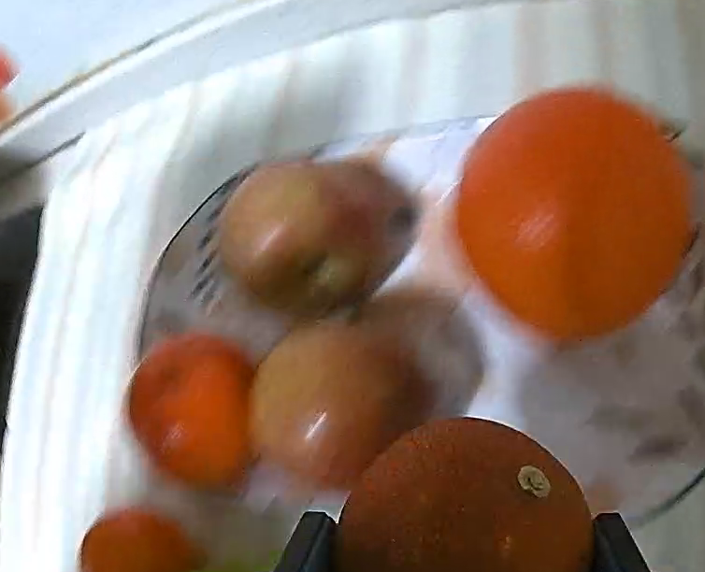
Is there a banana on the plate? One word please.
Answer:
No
which is nearer, the large orange @ (572,221) or the smaller orange @ (194,407)
Answer:
the large orange
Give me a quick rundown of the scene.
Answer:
A patterned plate on a pale striped cloth holds a bright orange fruit and two yellowish-red fruits that look like apples, with smaller orange-red fruits at the lower left. At the bottom edge, a darker orange round fruit sits between two black gripper fingers. The image is fairly blurry.
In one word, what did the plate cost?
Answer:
Unknown
